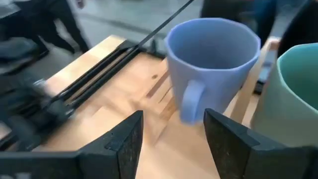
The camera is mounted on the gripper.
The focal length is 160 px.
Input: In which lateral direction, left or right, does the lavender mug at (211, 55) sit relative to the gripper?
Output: right
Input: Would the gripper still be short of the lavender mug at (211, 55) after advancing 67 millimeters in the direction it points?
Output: yes
